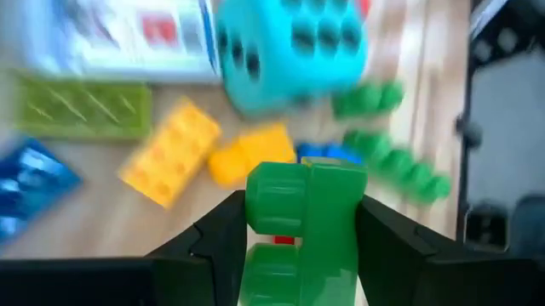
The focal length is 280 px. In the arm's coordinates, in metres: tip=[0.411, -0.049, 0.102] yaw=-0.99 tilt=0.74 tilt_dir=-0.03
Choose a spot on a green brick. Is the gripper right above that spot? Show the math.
Green brick: pixel (300, 229)
Going straight down, the gripper lands at: (299, 203)
Gap right in the image ~ -0.009 m
Gap up in the image ~ -0.010 m
Image right, in the arm's axes = (cos(yaw), sin(yaw)) = (cos(-0.99), sin(-0.99)) = (0.549, -0.836)
Image up, in the arm's axes = (-sin(yaw), cos(yaw)) = (0.836, 0.549)
Move = gap right * image right + gap up * image up = -0.009 * (0.549, -0.836) + (-0.010) * (0.836, 0.549) = (-0.013, 0.002) m
New position = tip + move = (0.411, -0.049) + (-0.013, 0.002) = (0.398, -0.047) m
Distance to move = sqrt((-0.013)**2 + 0.002**2) = 0.013 m
Lined up (within 0.02 m)? 0.013 < 0.02, so yes
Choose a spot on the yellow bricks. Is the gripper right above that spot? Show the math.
Yellow bricks: pixel (170, 153)
Going straight down, the gripper lands at: (299, 203)
Gap right in the image ~ -0.041 m
Gap up in the image ~ 0.034 m
Image right, in the arm's axes = (cos(yaw), sin(yaw)) = (cos(-0.99), sin(-0.99)) = (0.549, -0.836)
Image up, in the arm's axes = (-sin(yaw), cos(yaw)) = (0.836, 0.549)
Move = gap right * image right + gap up * image up = -0.041 * (0.549, -0.836) + 0.034 * (0.836, 0.549) = (0.006, 0.053) m
New position = tip + move = (0.411, -0.049) + (0.006, 0.053) = (0.417, 0.004) m
Distance to move = sqrt(0.006**2 + 0.053**2) = 0.053 m
Lined up (within 0.02 m)? 0.053 >= 0.02, so no
